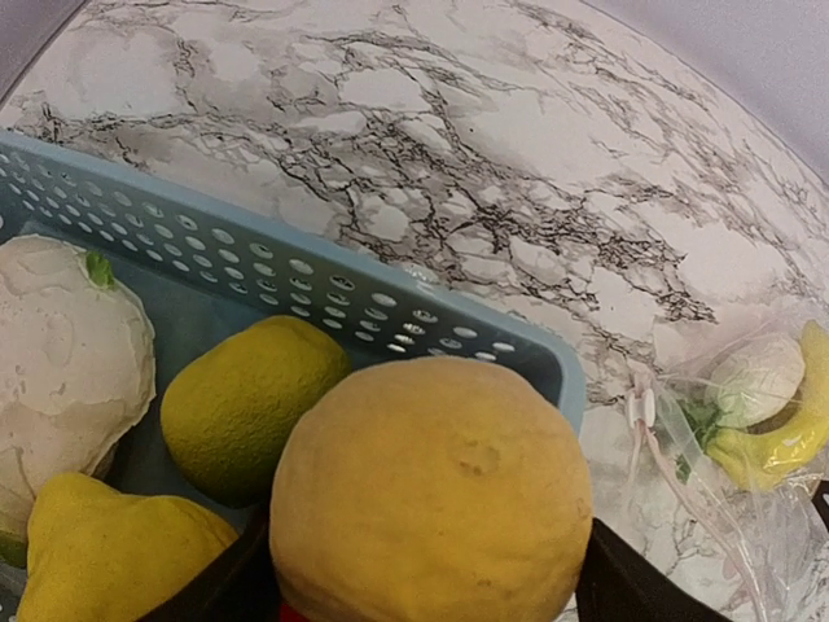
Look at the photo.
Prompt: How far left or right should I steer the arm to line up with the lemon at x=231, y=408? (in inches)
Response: Left by 2.4 in.

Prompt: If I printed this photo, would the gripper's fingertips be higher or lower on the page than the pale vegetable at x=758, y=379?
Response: Lower.

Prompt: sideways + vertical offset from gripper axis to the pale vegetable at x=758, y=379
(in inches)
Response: Right by 8.5 in, then down by 1.6 in.

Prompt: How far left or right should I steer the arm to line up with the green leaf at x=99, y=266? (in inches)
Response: Left by 4.7 in.

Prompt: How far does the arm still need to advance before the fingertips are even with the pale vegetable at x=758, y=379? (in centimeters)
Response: About 12.8 cm.

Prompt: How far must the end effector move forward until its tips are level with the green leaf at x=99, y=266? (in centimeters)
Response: About 6.2 cm.

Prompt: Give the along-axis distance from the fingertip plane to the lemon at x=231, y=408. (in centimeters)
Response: About 3.8 cm.

